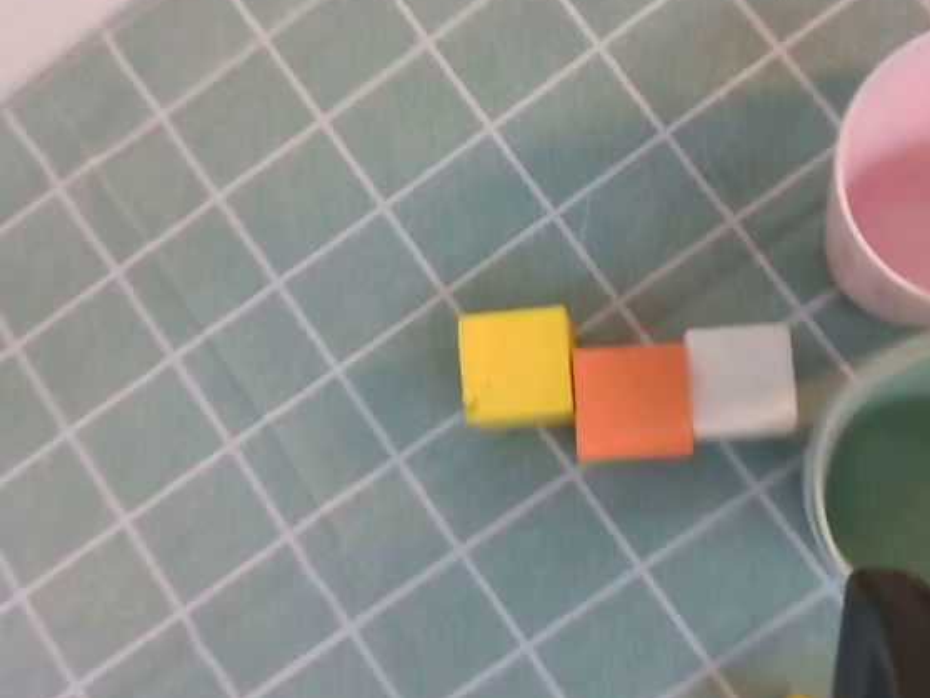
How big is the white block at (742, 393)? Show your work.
Real size ≈ 3.5 cm
Edge pixels: (738, 327), (745, 437)
Size in the image = sqrt((745 - 738)^2 + (437 - 327)^2) = 110 px
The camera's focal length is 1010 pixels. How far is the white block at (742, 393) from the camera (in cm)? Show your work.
Distance = focal length * real size / size in the image = 1010 * 3.5 / 110 = 32.1 cm
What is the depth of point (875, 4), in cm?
37.0
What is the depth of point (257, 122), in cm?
39.8
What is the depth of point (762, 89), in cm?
37.1
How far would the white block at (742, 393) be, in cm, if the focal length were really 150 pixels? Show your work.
Distance = focal length * real size / size in the image = 150 * 3.5 / 110 = 4.8 cm
